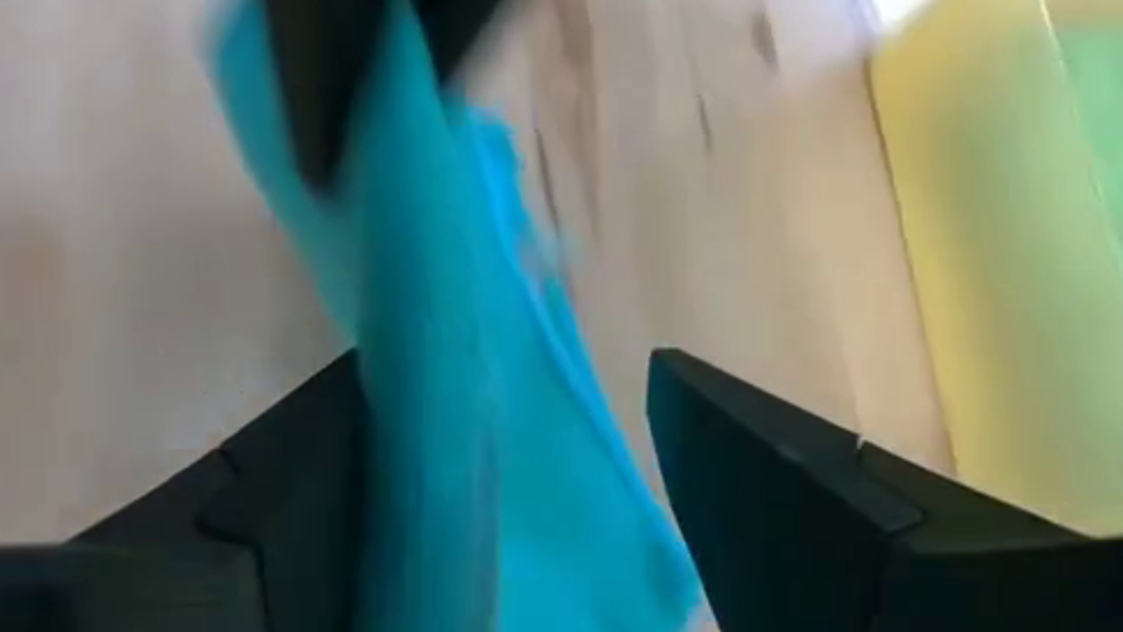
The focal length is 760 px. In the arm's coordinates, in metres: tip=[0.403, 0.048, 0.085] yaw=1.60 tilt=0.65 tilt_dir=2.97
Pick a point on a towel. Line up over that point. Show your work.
Towel: pixel (445, 278)
Spot straight below the gripper: (448, 421)
Offset right in the picture ≈ -0.017 m
Offset up in the picture ≈ 0.009 m
Picture right, in the arm's axes = (cos(yaw), sin(yaw)) = (cos(1.60), sin(1.60)) = (-0.029, 1.000)
Picture up, in the arm's axes = (-sin(yaw), cos(yaw)) = (-1.000, -0.029)
Move = offset right · picture right + offset up · picture up = -0.017 · (-0.029, 1.000) + 0.009 · (-1.000, -0.029) = (-0.009, -0.017) m
New position = tip + move = (0.403, 0.048) + (-0.009, -0.017) = (0.394, 0.031) m
Length of the move = √((-0.009)² + (-0.017)²) = 0.019 m
Lined up before moving (within 0.02 m)? 0.019 < 0.02, so yes
